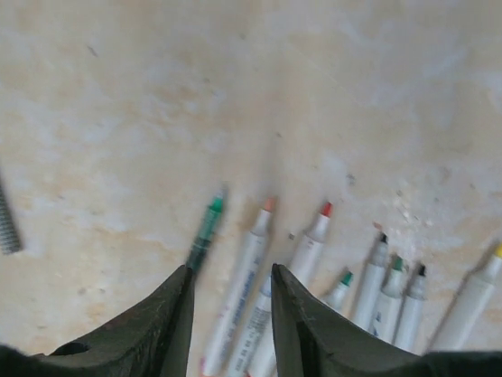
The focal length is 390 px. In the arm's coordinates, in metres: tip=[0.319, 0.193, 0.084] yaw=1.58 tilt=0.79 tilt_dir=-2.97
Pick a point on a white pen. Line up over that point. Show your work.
White pen: pixel (255, 243)
Going straight down, the gripper lands at: (254, 245)
Offset right in the image ≈ 0.000 m
Offset up in the image ≈ 0.001 m
Image right, in the arm's axes = (cos(yaw), sin(yaw)) = (cos(1.58), sin(1.58)) = (-0.009, 1.000)
Image up, in the arm's axes = (-sin(yaw), cos(yaw)) = (-1.000, -0.009)
Move = offset right · image right + offset up · image up = 0.000 · (-0.009, 1.000) + 0.001 · (-1.000, -0.009) = (-0.001, 0.000) m
New position = tip + move = (0.319, 0.193) + (-0.001, 0.000) = (0.318, 0.193) m
Distance to move = √((-0.001)² + 0.000²) = 0.001 m
Already lined up (within 0.02 m)? 0.001 < 0.02, so yes
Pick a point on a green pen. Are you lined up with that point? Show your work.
Green pen: pixel (201, 244)
Going straight down, the gripper lands at: (254, 245)
Offset right in the image ≈ -0.029 m
Offset up in the image ≈ -0.001 m
Image right, in the arm's axes = (cos(yaw), sin(yaw)) = (cos(1.58), sin(1.58)) = (-0.009, 1.000)
Image up, in the arm's axes = (-sin(yaw), cos(yaw)) = (-1.000, -0.009)
Move = offset right · image right + offset up · image up = -0.029 · (-0.009, 1.000) + (-0.001) · (-1.000, -0.009) = (0.001, -0.029) m
New position = tip + move = (0.319, 0.193) + (0.001, -0.029) = (0.320, 0.164) m
Distance to move = √(0.001² + (-0.029)²) = 0.029 m
Lined up (within 0.02 m)? 0.029 ≥ 0.02, so no
